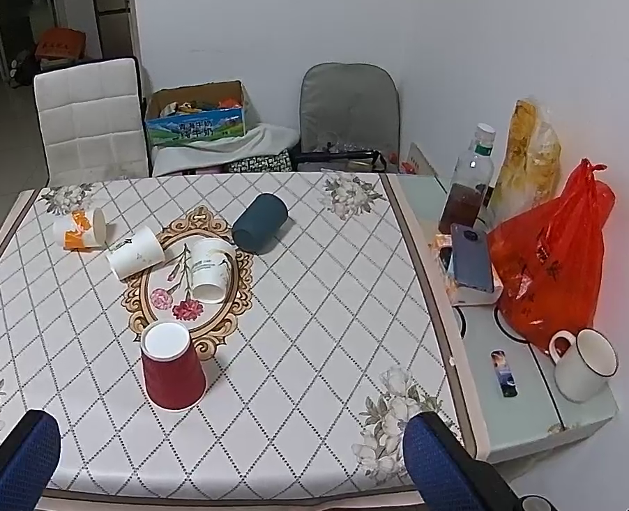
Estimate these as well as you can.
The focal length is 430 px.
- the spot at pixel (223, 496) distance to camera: 0.49 m
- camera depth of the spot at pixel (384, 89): 1.48 m
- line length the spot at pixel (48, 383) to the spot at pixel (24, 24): 4.38 m
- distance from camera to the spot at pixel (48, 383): 0.56 m
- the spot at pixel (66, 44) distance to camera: 3.15 m
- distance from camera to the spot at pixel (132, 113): 1.30 m
